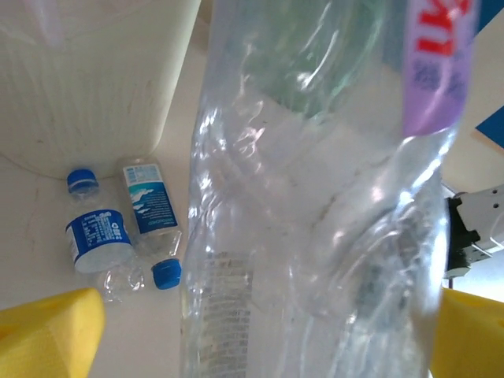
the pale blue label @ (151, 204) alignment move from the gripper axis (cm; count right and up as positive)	-11.5, -9.2
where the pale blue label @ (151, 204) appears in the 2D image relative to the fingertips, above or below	above
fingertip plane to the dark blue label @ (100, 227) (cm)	18.8
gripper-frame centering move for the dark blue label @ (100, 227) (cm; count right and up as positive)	-15.4, -9.6
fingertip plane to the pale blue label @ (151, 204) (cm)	23.2
